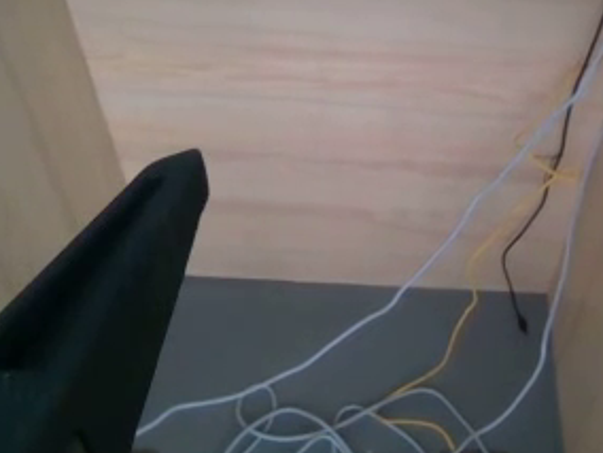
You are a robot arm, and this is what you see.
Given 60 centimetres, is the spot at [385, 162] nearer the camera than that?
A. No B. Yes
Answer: A
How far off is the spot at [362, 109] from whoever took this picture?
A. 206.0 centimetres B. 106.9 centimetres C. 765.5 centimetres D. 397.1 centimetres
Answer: B
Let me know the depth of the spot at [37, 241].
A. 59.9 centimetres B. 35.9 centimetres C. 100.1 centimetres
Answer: C
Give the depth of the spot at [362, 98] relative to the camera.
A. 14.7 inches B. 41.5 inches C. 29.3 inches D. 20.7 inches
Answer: B
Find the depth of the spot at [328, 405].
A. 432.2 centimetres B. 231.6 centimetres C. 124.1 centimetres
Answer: C
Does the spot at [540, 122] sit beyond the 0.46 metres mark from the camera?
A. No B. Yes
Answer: B
